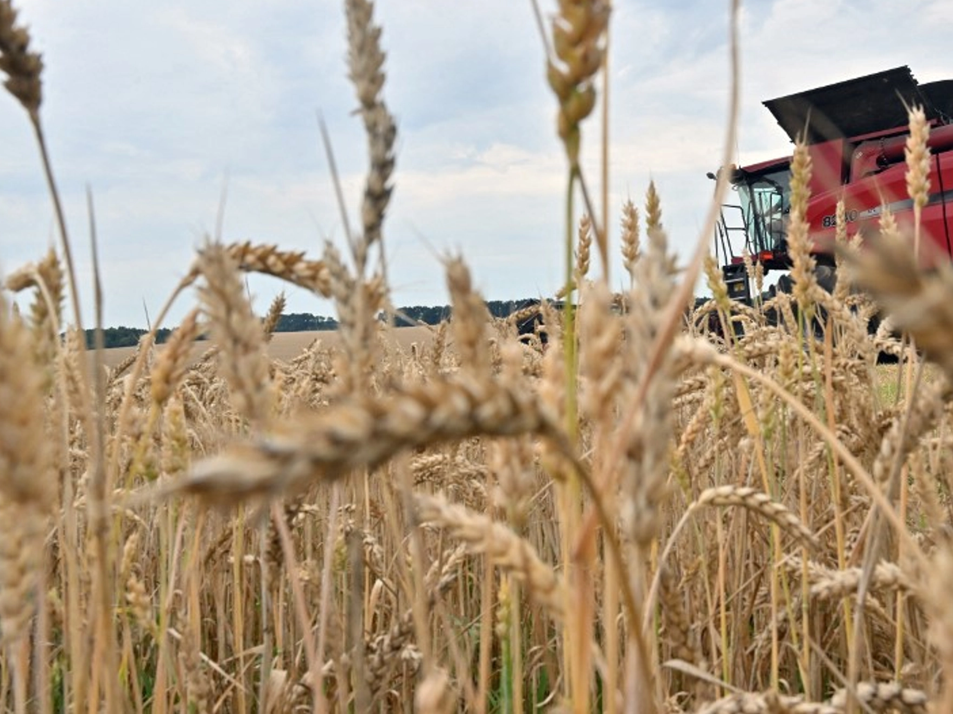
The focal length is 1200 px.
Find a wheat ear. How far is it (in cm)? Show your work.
Position in the image: (363, 437)
Edges: (160, 487), (536, 398)
Size in the image = √((536 - 160)² + (487 - 398)²) = 386 px
Real size ≈ 8.0 cm
Depth = focal length · real size / size in the image = 1200 · 8.0 / 386 = 24.9 cm
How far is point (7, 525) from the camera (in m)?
0.271
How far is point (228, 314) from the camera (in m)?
0.273
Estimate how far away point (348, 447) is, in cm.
24.8
